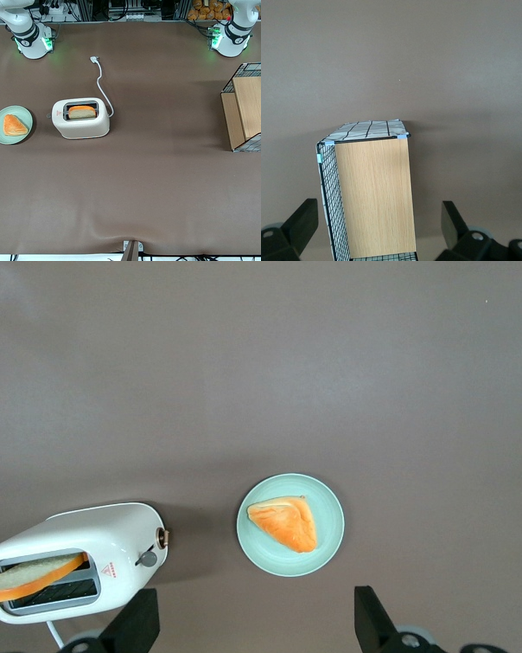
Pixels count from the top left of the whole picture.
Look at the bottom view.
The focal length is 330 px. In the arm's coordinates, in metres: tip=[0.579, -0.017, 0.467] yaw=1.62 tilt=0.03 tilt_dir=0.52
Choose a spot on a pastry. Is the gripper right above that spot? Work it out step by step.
Pastry: pixel (285, 523)
Spot straight below the gripper: (272, 458)
Gap right in the image ≈ 0.021 m
Gap up in the image ≈ -0.110 m
Image right, in the arm's axes = (cos(yaw), sin(yaw)) = (cos(1.62), sin(1.62)) = (-0.049, 0.999)
Image up, in the arm's axes = (-sin(yaw), cos(yaw)) = (-0.999, -0.049)
Move = gap right × image right + gap up × image up = 0.021 × (-0.049, 0.999) + (-0.110) × (-0.999, -0.049) = (0.109, 0.026) m
Goal = tip + move = (0.579, -0.017) + (0.109, 0.026) = (0.688, 0.009) m
Length of the move = √(0.109² + 0.026²) = 0.112 m
Lined up (within 0.02 m)? 0.112 ≥ 0.02, so no
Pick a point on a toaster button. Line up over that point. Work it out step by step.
Toaster button: pixel (147, 558)
Spot straight below the gripper: (272, 458)
Gap right in the image ≈ -0.192 m
Gap up in the image ≈ -0.131 m
Image right, in the arm's axes = (cos(yaw), sin(yaw)) = (cos(1.62), sin(1.62)) = (-0.049, 0.999)
Image up, in the arm's axes = (-sin(yaw), cos(yaw)) = (-0.999, -0.049)
Move = gap right × image right + gap up × image up = -0.192 × (-0.049, 0.999) + (-0.131) × (-0.999, -0.049) = (0.140, -0.185) m
Goal = tip + move = (0.579, -0.017) + (0.140, -0.185) = (0.719, -0.202) m
Length of the move = √(0.140² + (-0.185)²) = 0.232 m
Lined up before the move (within 0.02 m)? 0.232 ≥ 0.02, so no
